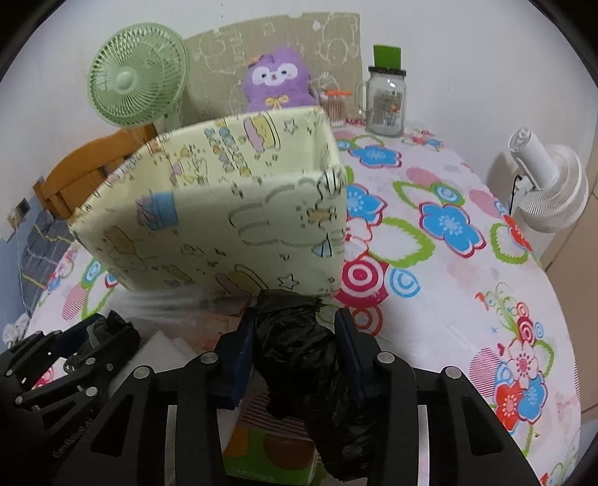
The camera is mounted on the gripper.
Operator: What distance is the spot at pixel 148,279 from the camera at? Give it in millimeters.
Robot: 146 millimeters from the camera.
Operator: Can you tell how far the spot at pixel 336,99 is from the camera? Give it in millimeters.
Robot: About 371 millimeters.
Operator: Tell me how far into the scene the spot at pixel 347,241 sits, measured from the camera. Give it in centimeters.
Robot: Looks like 20.0 centimeters.
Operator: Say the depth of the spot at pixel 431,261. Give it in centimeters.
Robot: Approximately 17.5 centimeters.
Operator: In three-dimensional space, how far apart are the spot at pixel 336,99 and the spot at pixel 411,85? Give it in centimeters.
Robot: Around 21.9 centimeters.
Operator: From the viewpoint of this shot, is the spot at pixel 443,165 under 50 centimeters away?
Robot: Yes
